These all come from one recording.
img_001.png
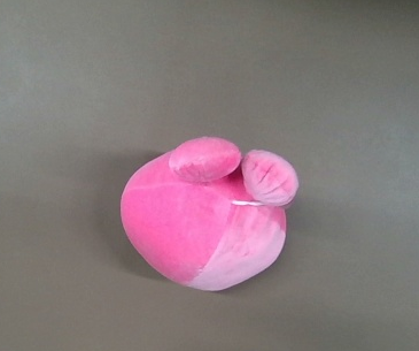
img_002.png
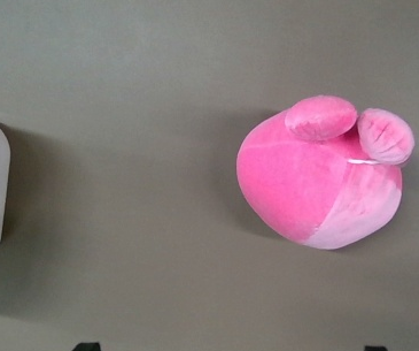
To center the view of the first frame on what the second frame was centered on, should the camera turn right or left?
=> Left
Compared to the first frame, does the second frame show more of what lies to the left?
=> Yes
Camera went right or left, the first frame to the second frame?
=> Left
